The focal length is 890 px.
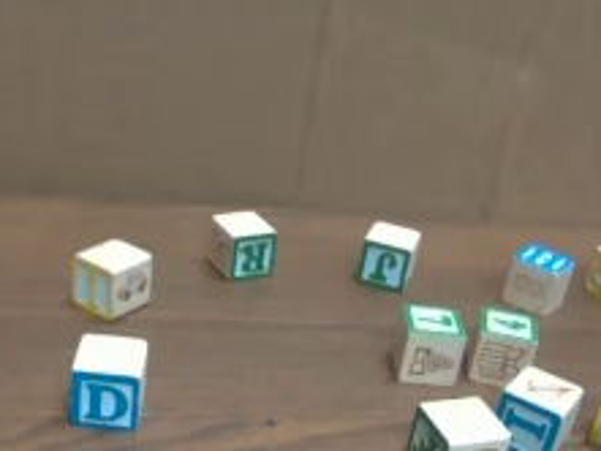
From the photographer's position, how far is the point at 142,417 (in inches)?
15.49

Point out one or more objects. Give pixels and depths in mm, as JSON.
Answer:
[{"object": "brown cardboard wall", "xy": [224, 4], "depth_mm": 590}]

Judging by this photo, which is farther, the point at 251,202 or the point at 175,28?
the point at 251,202

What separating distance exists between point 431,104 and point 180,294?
0.243 metres

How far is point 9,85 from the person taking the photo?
0.588m

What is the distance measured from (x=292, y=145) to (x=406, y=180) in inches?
3.55

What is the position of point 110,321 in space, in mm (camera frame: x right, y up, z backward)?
(-101, -52, -465)

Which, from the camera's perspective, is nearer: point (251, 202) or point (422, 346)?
point (422, 346)

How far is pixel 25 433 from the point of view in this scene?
1.219ft

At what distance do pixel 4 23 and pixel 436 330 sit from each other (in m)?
0.338

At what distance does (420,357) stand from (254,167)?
238 millimetres

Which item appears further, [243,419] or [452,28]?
[452,28]

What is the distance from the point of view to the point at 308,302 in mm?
516

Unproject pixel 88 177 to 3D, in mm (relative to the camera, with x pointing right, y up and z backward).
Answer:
(-148, 32, -621)

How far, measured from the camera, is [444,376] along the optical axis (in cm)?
45.2

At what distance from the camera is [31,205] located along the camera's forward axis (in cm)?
58.7

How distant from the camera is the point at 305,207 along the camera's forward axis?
0.649m

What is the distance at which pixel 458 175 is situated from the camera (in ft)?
2.182
